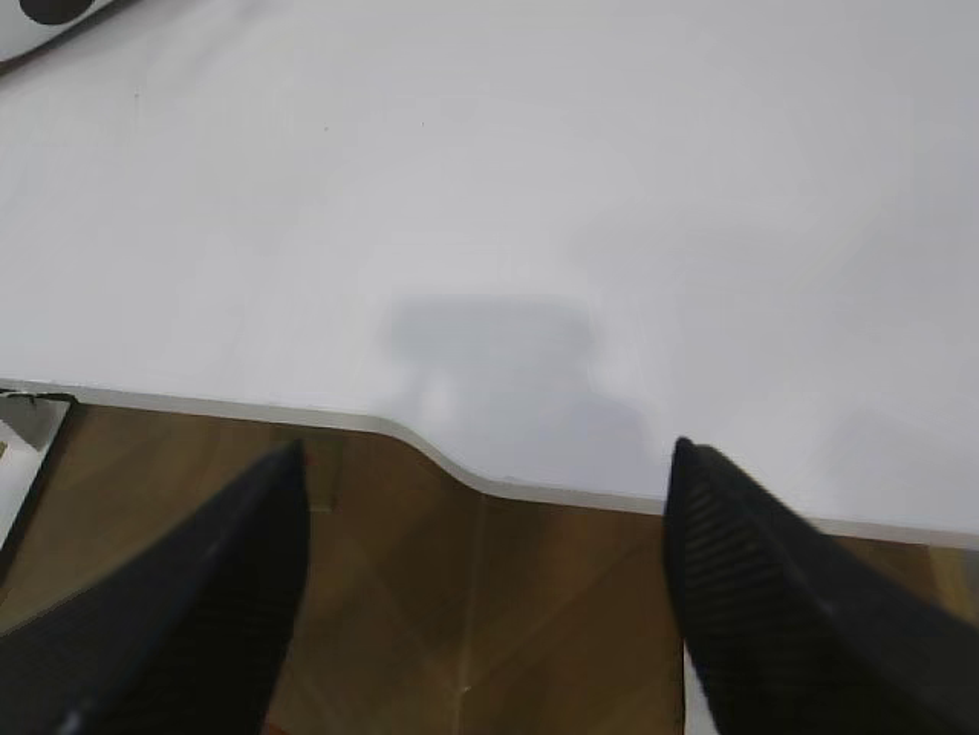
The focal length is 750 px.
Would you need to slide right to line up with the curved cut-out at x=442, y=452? No.
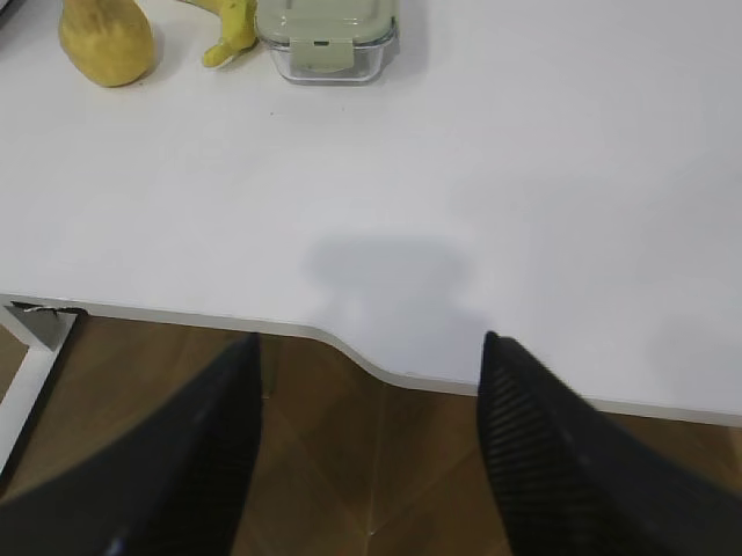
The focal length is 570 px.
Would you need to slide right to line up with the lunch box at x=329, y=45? No.
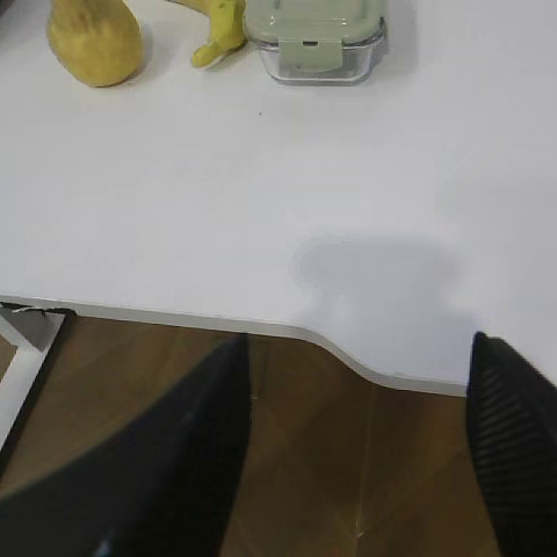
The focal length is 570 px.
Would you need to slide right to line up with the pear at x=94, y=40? No.
